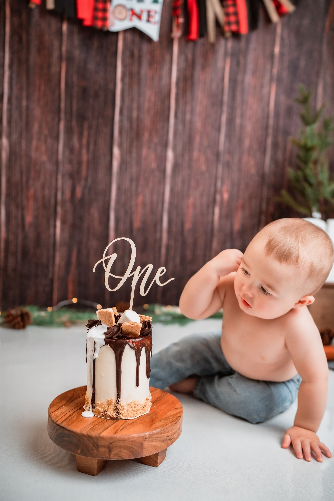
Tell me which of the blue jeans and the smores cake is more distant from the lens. The blue jeans
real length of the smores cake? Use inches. Around 6.7 inches
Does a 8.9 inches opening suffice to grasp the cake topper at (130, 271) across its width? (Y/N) Y
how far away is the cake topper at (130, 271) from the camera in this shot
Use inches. Around 41.2 inches
